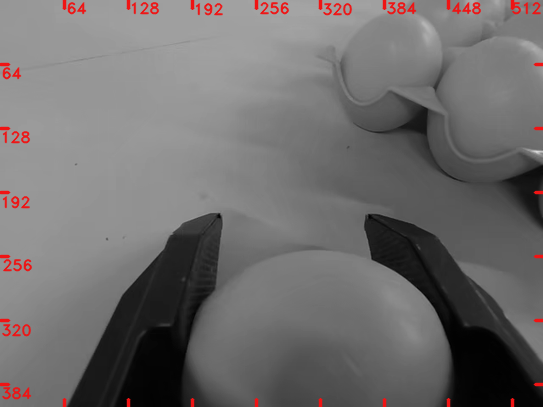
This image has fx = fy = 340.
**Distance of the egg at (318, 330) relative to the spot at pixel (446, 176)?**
0.107 m.

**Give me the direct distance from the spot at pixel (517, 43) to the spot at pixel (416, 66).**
0.030 m.

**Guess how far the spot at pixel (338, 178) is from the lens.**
0.130 m.

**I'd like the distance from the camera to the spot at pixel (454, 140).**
0.117 m.

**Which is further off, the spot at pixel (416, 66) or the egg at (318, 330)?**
The spot at pixel (416, 66).

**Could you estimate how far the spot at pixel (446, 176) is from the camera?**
0.136 m.

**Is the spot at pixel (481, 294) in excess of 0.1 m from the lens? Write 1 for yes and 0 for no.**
0

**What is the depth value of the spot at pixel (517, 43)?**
0.108 m.

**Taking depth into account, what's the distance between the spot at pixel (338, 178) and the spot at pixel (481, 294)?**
0.074 m.

